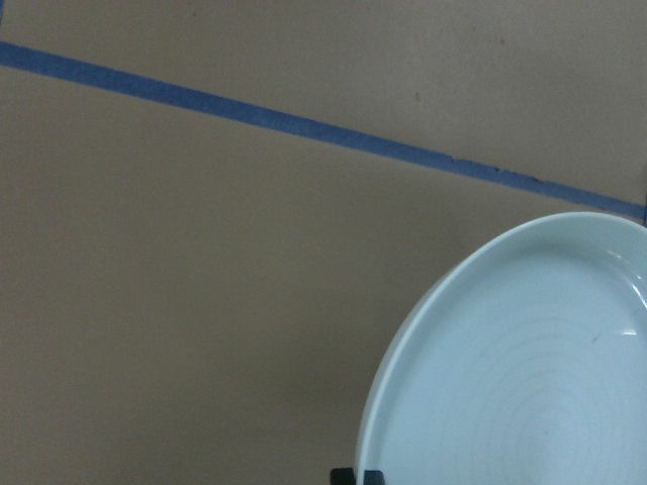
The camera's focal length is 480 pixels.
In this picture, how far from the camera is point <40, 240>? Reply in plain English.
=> Looking through the camera, point <40, 240> is about 20.2 cm away.
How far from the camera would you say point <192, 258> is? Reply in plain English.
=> The z-distance from the camera to point <192, 258> is 22.4 cm.
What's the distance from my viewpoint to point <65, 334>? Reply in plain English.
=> The image puts point <65, 334> at a depth of 20.5 cm.
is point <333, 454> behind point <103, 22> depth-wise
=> yes
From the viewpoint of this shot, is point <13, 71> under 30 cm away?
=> yes
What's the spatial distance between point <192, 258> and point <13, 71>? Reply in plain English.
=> The estimated distance from point <13, 71> to point <192, 258> is 10.7 cm.
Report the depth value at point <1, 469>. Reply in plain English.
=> Looking through the camera, point <1, 469> is about 19.7 cm away.
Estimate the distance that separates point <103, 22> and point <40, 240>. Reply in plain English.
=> Going straight from point <103, 22> to point <40, 240> covers 10.0 cm.
